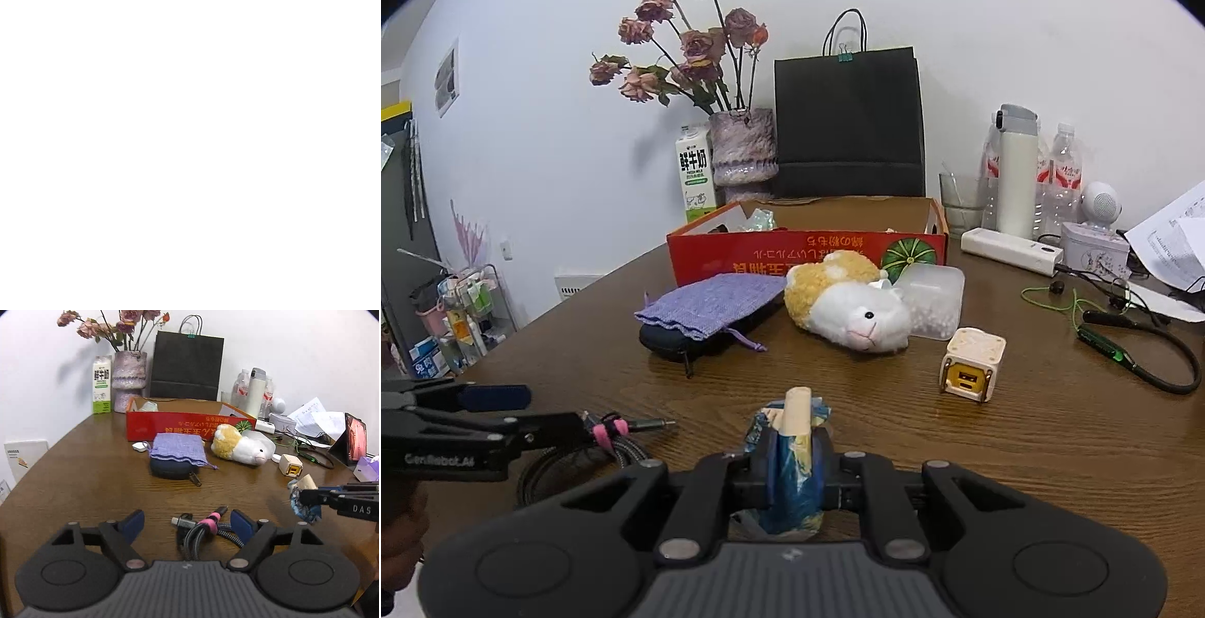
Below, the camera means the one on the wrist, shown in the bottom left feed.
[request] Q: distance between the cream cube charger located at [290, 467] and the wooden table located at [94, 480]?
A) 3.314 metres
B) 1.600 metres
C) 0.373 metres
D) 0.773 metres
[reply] C) 0.373 metres
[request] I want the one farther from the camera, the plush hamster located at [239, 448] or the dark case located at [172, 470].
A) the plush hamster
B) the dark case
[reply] A) the plush hamster
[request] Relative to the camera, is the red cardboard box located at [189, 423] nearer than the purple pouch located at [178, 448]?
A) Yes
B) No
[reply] B) No
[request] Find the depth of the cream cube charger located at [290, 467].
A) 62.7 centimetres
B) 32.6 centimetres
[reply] B) 32.6 centimetres
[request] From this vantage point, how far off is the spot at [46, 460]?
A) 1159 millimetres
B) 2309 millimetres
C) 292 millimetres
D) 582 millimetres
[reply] C) 292 millimetres
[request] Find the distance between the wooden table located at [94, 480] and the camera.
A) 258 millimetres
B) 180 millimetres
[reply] A) 258 millimetres
